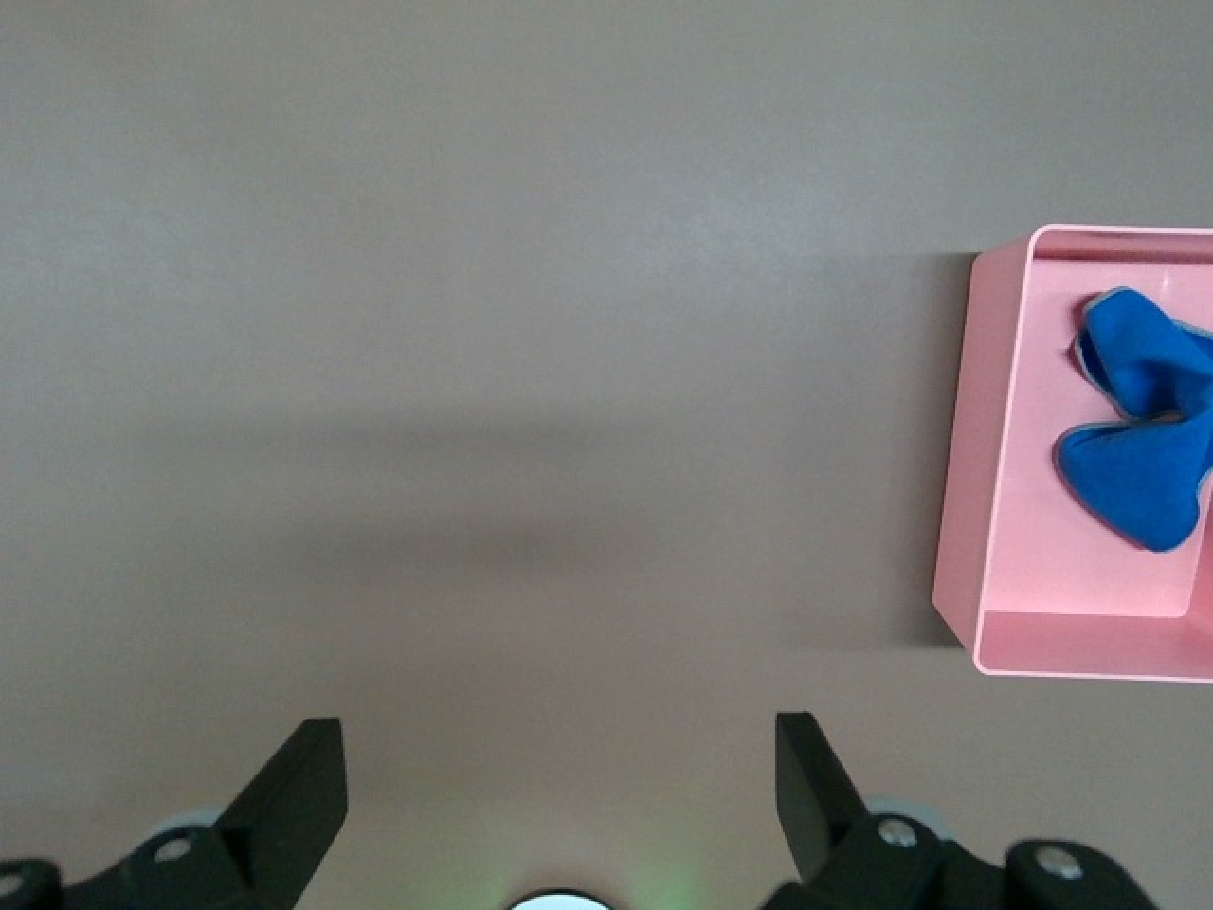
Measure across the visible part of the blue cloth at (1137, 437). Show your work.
Physical size: about 17.8 cm
Endpoints: (1121, 531), (1160, 309)
Size in pixels = sqrt((1160 - 1121)^2 + (531 - 309)^2) = 225 px
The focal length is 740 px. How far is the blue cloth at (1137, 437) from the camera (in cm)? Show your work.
Depth = focal length * physical size / size in pixels = 740 * 17.8 / 225 = 58.5 cm
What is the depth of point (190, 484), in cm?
63.4
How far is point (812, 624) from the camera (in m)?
0.643
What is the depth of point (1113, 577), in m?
0.626
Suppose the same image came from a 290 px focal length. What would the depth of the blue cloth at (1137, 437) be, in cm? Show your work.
Depth = focal length * physical size / size in pixels = 290 * 17.8 / 225 = 22.9 cm
